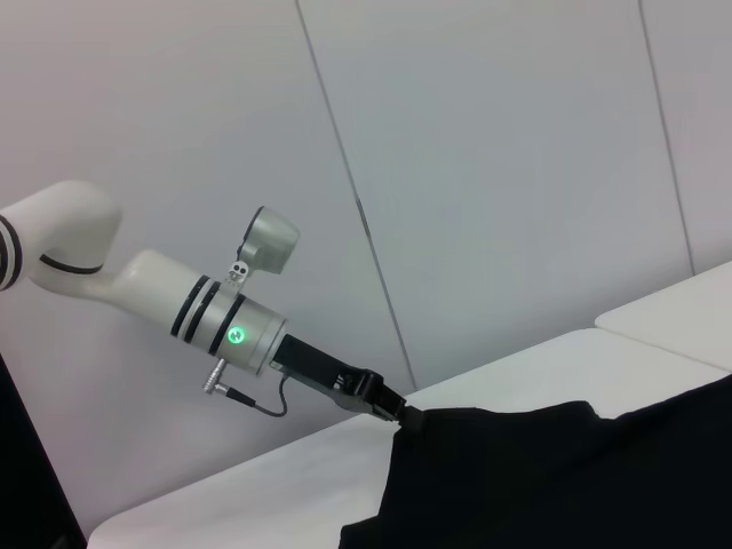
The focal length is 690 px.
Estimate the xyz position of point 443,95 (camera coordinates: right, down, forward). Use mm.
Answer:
(80, -206, 789)

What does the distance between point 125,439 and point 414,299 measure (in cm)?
36.3

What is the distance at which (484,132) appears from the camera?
809 millimetres

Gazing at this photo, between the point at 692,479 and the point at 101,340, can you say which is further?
the point at 101,340

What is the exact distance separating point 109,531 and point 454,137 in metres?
0.557

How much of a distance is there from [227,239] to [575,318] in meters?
0.443

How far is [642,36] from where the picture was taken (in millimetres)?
829

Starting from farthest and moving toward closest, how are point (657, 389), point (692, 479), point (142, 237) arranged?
point (142, 237), point (657, 389), point (692, 479)

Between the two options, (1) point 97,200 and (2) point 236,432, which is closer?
(1) point 97,200

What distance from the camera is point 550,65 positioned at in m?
0.811

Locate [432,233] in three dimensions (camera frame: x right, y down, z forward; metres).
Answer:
(0.071, -0.051, 0.819)

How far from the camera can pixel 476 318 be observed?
0.853 metres

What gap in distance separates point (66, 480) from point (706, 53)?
2.944 ft

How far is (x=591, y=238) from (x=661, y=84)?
202 mm

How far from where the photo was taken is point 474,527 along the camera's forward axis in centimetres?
49.7

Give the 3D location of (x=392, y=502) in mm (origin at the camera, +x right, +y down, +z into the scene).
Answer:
(16, 181, 559)

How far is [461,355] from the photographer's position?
85.7 cm

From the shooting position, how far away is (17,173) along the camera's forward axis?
2.295 feet

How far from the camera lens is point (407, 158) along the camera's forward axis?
31.27 inches

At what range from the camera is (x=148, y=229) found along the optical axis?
74.2 centimetres

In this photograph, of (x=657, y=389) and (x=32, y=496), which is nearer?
(x=657, y=389)

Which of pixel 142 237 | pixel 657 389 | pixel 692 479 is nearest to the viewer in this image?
pixel 692 479

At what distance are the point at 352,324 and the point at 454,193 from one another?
0.195 metres
